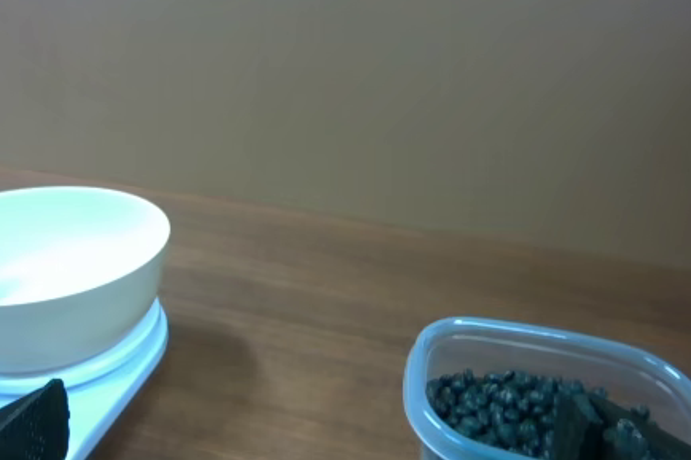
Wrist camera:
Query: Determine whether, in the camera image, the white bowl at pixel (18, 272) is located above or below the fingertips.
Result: Above.
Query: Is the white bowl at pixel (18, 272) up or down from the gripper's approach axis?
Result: Down.
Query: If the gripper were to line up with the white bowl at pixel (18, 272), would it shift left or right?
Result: Left.
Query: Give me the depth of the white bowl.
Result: Around 38.7 cm.
